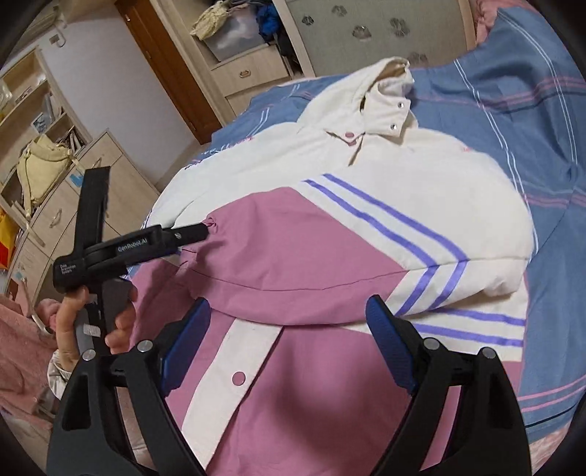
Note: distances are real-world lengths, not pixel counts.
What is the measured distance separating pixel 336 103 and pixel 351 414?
476 millimetres

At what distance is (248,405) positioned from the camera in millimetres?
160

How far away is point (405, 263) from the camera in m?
0.168

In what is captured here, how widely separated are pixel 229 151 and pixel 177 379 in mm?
467

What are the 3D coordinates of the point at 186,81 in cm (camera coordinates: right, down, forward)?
(-92.3, -140.9, 149.6)

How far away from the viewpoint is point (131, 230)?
4.076 ft

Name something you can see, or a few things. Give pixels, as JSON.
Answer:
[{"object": "blue striped bedsheet", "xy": [531, 121]}, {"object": "pink blanket", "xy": [18, 348]}, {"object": "yellow bag", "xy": [40, 168]}]

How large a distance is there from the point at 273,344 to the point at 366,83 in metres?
0.486

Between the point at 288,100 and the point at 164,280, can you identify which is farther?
the point at 288,100

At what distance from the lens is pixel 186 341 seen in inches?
3.21

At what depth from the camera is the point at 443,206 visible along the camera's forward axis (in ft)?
0.601

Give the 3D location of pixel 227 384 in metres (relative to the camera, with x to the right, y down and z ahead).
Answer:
(-0.059, 0.137, 0.175)

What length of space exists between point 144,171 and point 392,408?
7.140 ft

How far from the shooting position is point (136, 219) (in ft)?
4.167

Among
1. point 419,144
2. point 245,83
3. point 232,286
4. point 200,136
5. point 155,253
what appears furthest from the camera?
point 200,136

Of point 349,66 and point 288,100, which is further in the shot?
point 349,66

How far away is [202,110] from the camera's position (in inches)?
69.69

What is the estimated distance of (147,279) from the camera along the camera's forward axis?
0.307 metres
